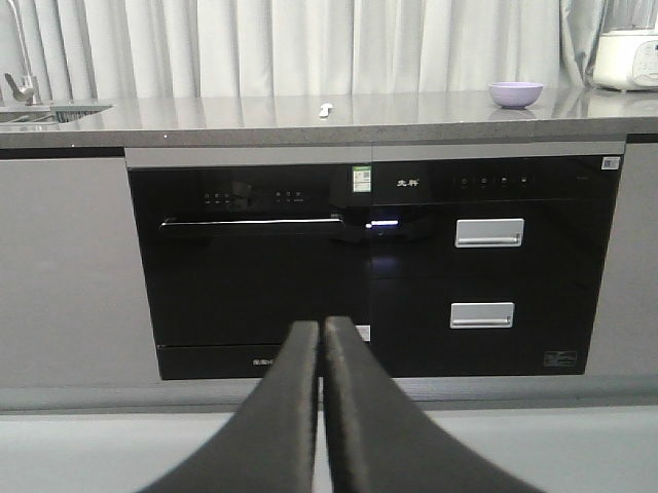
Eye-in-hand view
Query: For the bowl at (510, 95), the stationary target, which direction must the white blender be moved horizontally in the image?
Result: left
Query: Is the width of the bowl at (510, 95) small enough for fingers that open to 3 cm? Write 1 for yes and 0 for no.
Result: 0
